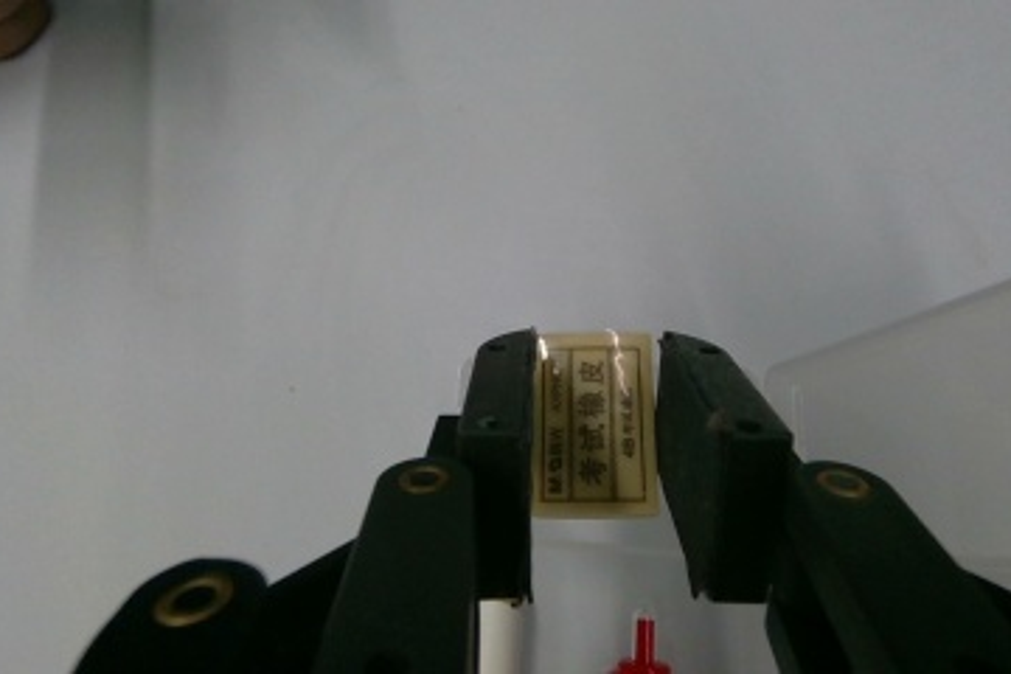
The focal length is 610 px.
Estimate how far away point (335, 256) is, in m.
0.188
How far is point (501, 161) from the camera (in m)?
0.195
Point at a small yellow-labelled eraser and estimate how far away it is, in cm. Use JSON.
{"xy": [596, 391], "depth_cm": 9.0}
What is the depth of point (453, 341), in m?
0.175
